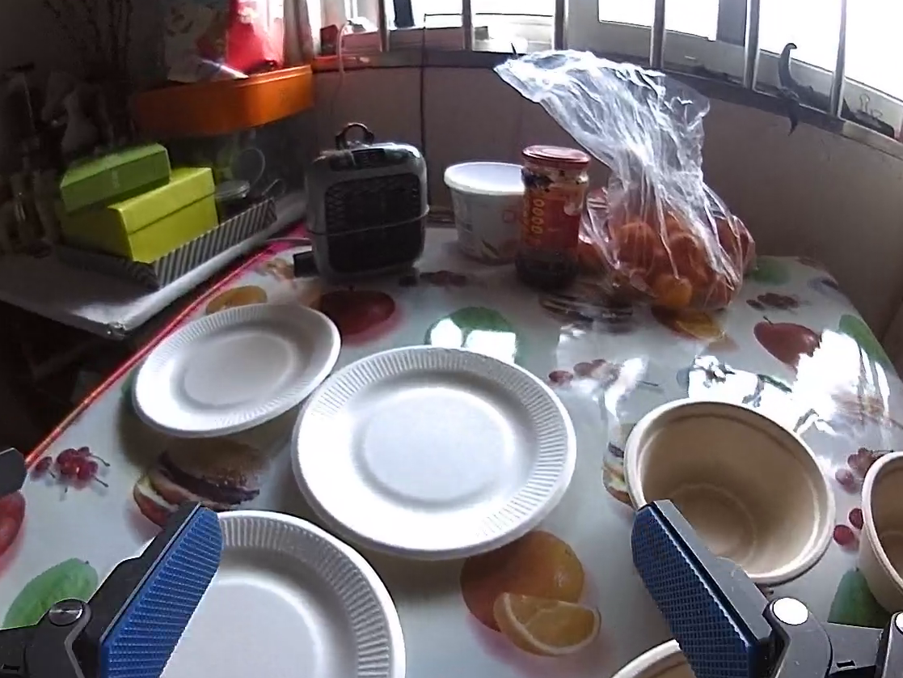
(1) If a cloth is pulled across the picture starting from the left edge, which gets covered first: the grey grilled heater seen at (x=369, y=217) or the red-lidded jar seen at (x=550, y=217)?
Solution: The grey grilled heater.
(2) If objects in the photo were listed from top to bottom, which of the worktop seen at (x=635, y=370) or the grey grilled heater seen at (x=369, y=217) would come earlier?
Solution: The grey grilled heater.
